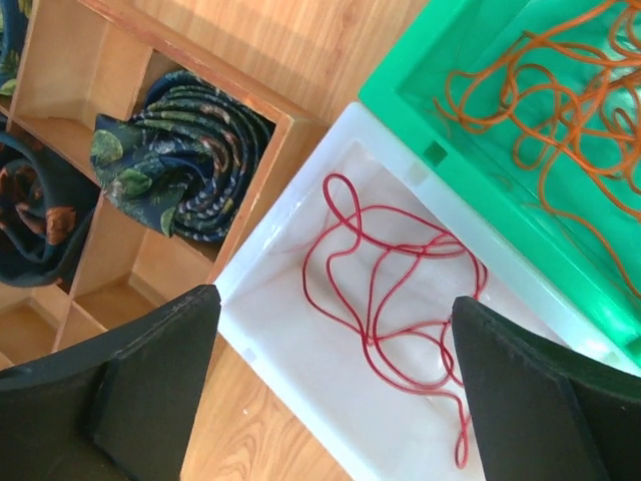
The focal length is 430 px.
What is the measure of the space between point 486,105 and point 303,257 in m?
0.124

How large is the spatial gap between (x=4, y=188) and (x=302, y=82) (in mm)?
196

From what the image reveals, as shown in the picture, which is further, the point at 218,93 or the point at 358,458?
the point at 218,93

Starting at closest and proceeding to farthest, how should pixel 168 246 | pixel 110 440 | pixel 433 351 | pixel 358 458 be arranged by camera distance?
1. pixel 110 440
2. pixel 358 458
3. pixel 433 351
4. pixel 168 246

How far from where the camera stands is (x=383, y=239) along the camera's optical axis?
0.240 meters

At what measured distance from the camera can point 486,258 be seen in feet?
0.477

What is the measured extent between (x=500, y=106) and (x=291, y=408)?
16.7 cm

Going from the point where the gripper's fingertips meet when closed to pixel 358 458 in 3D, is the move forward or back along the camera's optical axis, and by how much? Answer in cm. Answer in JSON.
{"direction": "forward", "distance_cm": 3.8}

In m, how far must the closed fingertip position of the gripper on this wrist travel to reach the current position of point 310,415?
0.073

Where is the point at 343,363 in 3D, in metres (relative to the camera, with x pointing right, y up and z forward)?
(0.012, -0.064, 0.225)

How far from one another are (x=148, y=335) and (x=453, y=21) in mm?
126

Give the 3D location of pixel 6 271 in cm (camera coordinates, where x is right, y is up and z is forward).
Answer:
(-18.5, -1.8, 25.8)

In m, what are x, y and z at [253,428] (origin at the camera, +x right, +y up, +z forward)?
(-0.048, -0.137, 0.315)

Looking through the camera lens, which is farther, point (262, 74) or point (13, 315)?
point (13, 315)

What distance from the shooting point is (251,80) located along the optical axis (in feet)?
0.786

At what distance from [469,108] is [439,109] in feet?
0.083

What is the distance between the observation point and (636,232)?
0.188 meters

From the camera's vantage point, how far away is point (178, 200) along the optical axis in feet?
0.708

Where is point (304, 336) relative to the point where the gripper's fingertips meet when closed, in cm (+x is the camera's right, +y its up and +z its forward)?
(-1.3, -2.9, 7.3)

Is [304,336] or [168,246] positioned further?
[168,246]

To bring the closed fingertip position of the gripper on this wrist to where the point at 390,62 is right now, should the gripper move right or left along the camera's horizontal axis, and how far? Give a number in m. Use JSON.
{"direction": "right", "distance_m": 0.019}

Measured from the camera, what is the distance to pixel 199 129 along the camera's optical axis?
0.686 ft

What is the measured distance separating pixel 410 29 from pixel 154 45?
142mm

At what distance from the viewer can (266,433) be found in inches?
12.25

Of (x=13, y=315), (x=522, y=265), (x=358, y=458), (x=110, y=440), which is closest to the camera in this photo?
(x=110, y=440)

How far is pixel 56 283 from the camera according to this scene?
27.5 centimetres

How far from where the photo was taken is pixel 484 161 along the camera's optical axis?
17.2 centimetres
